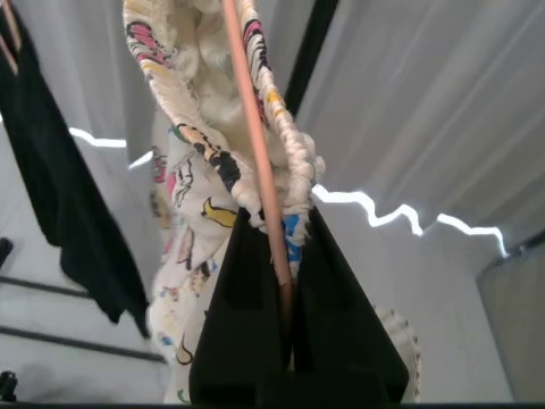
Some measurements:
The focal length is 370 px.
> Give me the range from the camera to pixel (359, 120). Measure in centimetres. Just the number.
126.6
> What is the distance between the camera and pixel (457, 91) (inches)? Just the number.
45.2
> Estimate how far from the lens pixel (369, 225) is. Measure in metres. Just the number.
1.553
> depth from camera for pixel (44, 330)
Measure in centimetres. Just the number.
100.2
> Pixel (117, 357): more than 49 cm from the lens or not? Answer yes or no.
Yes.
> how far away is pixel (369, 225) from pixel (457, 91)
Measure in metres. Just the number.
0.611
